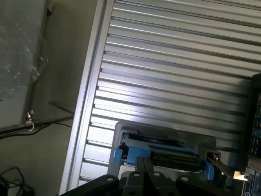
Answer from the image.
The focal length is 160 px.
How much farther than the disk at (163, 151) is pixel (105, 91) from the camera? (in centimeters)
15.0 cm
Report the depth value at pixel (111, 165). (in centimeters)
33.6 cm
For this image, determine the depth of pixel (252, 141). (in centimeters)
31.7 cm
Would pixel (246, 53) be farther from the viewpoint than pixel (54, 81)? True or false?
false
